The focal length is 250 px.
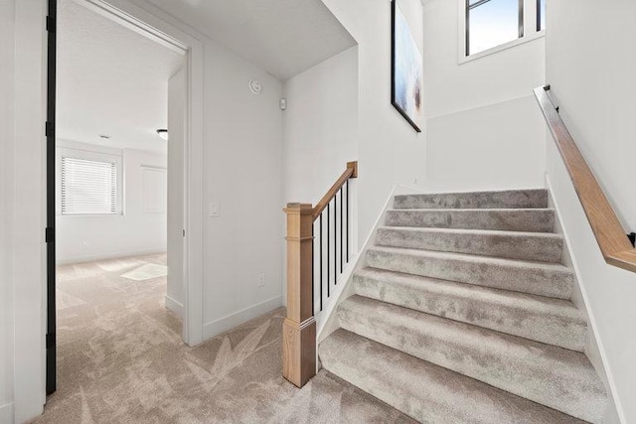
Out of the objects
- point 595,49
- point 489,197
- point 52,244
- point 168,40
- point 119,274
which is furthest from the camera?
point 119,274

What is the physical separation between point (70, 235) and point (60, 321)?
3532 mm

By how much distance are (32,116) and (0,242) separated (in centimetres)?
63

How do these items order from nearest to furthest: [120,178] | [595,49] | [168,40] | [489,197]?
[595,49] → [168,40] → [489,197] → [120,178]

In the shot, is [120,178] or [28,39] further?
[120,178]

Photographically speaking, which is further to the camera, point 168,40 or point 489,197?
point 489,197

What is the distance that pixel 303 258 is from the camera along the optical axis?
1.52 meters

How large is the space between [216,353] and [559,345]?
6.81ft

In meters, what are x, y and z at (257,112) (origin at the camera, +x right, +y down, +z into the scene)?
(-0.59, -0.97, 2.45)

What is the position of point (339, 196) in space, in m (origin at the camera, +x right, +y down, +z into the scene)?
(0.19, -0.14, 2.21)

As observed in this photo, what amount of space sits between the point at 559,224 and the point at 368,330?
1480 mm

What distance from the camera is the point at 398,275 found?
1.90 meters

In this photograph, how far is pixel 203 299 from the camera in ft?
6.64

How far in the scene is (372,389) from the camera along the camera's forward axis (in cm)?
137

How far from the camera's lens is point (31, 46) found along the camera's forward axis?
1.25 metres

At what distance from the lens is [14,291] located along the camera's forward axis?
1218 mm

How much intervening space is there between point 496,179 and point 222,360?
3.91m

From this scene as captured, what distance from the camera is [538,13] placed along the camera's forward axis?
11.1 ft

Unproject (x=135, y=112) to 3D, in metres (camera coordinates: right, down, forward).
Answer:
(-2.58, -1.41, 3.55)

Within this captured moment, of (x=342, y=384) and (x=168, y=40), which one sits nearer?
(x=342, y=384)

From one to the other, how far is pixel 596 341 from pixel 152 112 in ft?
15.6

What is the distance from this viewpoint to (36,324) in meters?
1.28

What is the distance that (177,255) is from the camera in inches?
98.8
